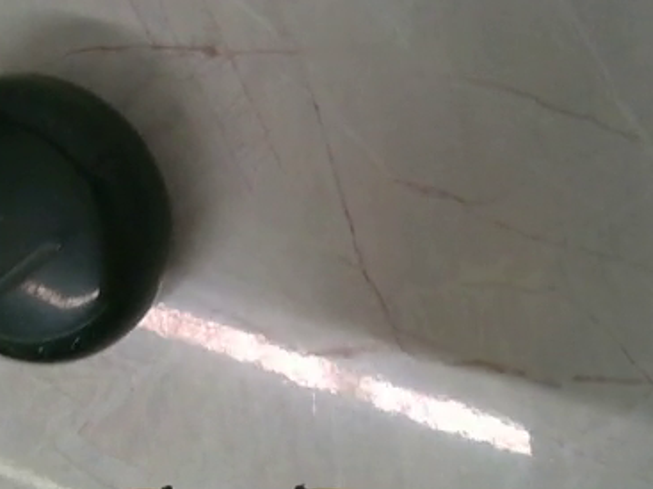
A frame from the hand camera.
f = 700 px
<question>Need depth of the case at pixel (x=31, y=217) from the camera. (in centimeters) Format: JSON</question>
<answer>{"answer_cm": 10.3}</answer>
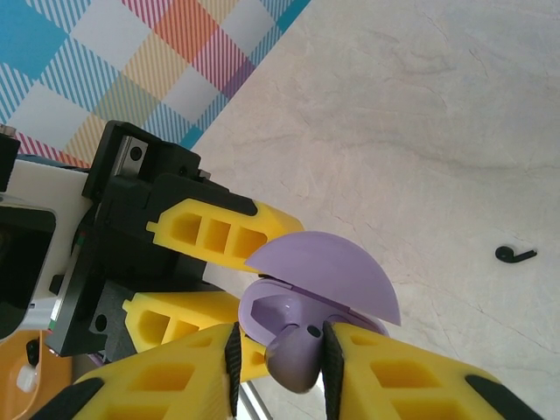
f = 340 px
<question>Need depth of pixel (x=291, y=185) from the camera. (in centimeters) Format: JSON</question>
<answer>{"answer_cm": 50.6}</answer>
